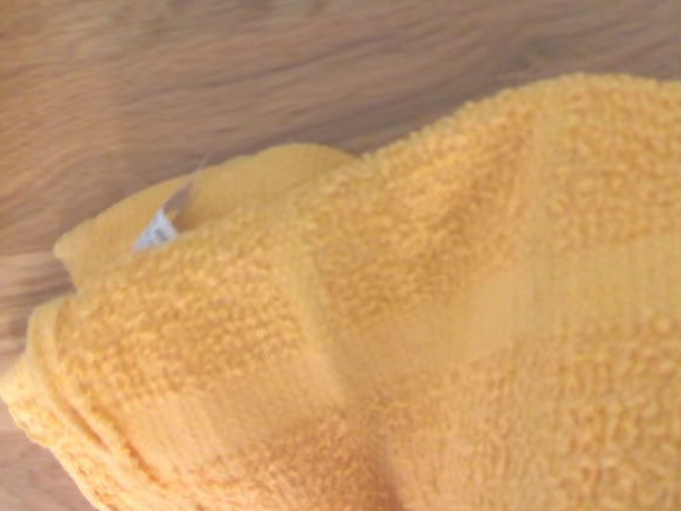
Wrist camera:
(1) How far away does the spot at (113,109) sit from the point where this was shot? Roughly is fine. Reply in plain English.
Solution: Measured from the camera, the spot at (113,109) is 19 cm away.
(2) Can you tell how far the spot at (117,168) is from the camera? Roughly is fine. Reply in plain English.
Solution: The distance from the camera to the spot at (117,168) comes out to 19 cm.
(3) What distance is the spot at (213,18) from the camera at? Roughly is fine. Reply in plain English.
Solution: The depth at the spot at (213,18) is 18 cm.
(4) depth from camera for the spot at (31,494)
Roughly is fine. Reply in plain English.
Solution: The estimated depth of the spot at (31,494) from the camera is 20 cm.
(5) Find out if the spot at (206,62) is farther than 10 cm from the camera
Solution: Yep
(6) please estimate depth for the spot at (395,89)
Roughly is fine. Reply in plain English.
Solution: The distance between the lens and the spot at (395,89) is 17 cm.
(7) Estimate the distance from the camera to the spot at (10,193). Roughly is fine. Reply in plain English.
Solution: From the lens, the spot at (10,193) is about 20 cm away.
